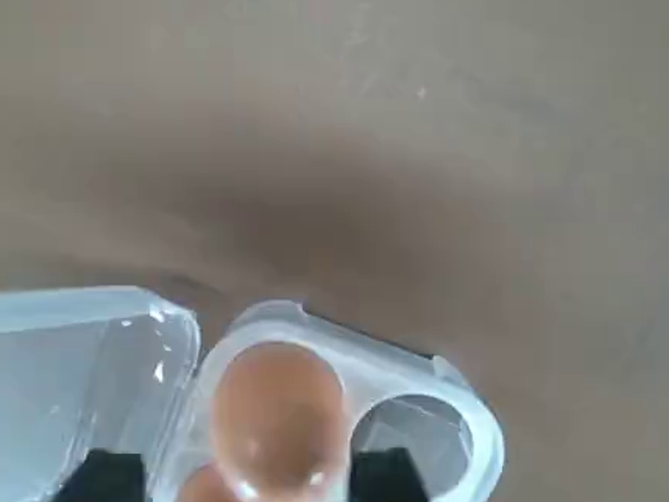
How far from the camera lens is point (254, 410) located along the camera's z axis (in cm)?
17.2

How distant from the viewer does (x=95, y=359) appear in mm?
184

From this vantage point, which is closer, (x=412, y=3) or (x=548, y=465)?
(x=412, y=3)

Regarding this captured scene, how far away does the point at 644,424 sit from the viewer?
0.232m

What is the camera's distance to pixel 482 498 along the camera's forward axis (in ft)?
0.658

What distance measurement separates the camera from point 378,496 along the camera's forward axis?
0.374ft

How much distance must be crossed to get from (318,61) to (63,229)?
108 millimetres

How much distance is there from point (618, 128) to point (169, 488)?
0.193 m

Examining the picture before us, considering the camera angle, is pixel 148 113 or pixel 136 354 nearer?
pixel 136 354

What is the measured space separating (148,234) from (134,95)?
0.157 ft

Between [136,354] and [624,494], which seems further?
[624,494]

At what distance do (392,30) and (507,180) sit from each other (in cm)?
6.3

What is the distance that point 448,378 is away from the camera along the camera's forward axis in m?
0.208

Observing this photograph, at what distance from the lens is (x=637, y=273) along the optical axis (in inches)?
8.65

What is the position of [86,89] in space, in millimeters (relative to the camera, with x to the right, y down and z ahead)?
(-85, -55, 202)

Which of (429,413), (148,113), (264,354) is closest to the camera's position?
(264,354)

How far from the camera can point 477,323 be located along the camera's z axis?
22.2 centimetres

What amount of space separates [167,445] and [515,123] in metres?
0.158

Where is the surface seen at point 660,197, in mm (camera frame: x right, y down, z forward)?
(111, -18, 214)

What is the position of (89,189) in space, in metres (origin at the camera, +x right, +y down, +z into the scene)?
(-0.087, -0.022, 0.209)

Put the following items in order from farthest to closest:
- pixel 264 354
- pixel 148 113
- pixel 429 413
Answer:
pixel 429 413
pixel 148 113
pixel 264 354

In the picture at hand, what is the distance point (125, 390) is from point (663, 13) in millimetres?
210

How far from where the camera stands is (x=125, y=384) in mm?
188
